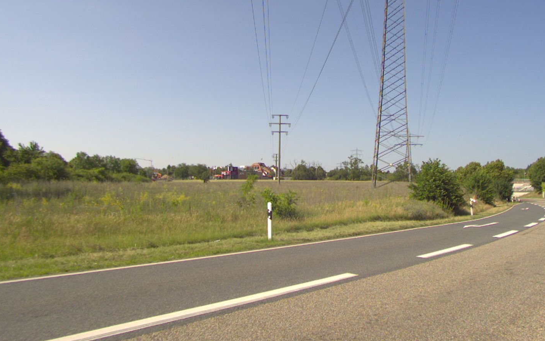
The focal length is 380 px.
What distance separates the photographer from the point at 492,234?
43.2ft

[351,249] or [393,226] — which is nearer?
[351,249]

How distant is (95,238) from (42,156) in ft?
185

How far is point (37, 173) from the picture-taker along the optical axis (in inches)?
2021

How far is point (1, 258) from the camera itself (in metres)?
8.28

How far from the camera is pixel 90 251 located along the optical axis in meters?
9.28

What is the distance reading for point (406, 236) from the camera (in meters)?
12.6

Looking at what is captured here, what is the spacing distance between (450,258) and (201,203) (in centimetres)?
1814

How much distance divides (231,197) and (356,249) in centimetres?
1983

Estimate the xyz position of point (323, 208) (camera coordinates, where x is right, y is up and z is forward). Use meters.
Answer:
(2.77, -1.98, 20.28)

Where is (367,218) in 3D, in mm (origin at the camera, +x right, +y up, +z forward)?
(4426, -2139, 17487)

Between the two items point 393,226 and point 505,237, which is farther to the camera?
point 393,226

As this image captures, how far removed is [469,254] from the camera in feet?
29.2

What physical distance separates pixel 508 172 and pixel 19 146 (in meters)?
88.3

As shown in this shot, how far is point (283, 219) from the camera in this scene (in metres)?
16.3

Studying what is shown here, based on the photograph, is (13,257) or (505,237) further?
(505,237)

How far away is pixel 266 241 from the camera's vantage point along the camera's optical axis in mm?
11054

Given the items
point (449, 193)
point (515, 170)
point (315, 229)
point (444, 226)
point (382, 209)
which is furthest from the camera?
point (515, 170)

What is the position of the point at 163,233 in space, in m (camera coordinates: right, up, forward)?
(-3.31, -1.84, 11.74)

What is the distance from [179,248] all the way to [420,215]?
16.7 meters

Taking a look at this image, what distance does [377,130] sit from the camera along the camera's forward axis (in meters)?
64.0

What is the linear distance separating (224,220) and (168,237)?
191 inches

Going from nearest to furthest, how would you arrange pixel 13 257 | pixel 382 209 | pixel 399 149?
pixel 13 257, pixel 382 209, pixel 399 149
